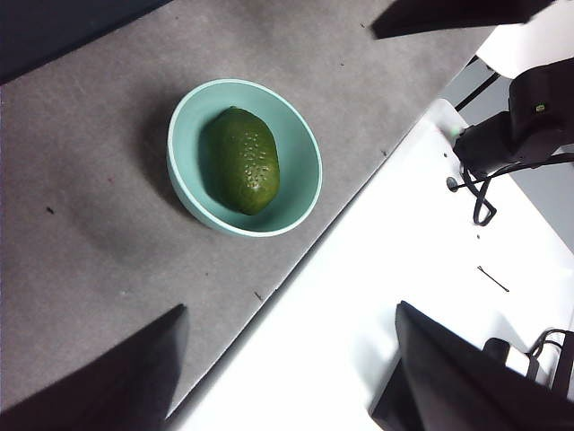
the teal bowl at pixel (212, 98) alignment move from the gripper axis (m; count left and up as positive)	(0.06, 0.05)
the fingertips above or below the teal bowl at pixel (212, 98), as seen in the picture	below
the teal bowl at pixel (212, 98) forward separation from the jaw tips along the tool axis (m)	0.21
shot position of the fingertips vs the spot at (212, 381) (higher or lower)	higher
